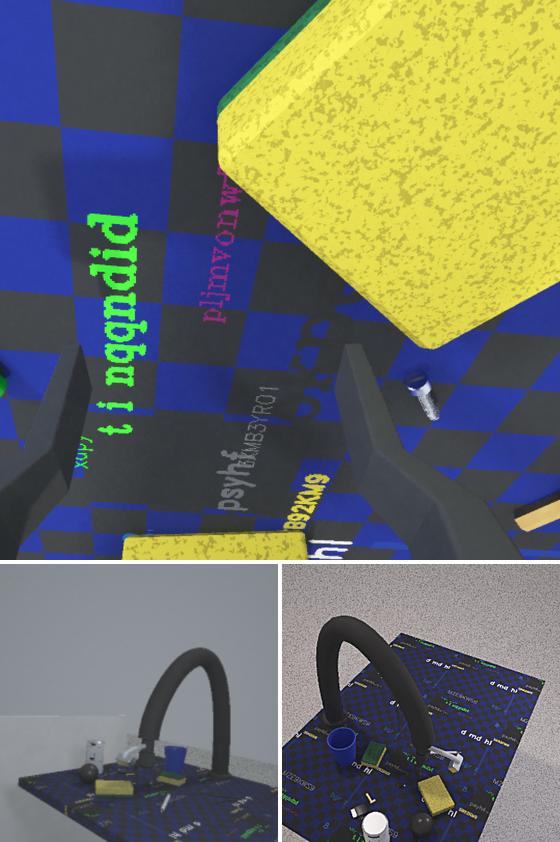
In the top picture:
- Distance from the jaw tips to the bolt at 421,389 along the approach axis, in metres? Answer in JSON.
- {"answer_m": 0.018}
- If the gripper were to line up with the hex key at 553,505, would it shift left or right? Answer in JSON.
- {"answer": "right"}
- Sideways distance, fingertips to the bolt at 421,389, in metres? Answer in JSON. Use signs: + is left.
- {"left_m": -0.066}
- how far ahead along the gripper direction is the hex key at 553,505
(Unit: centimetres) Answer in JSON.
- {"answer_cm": 2.0}
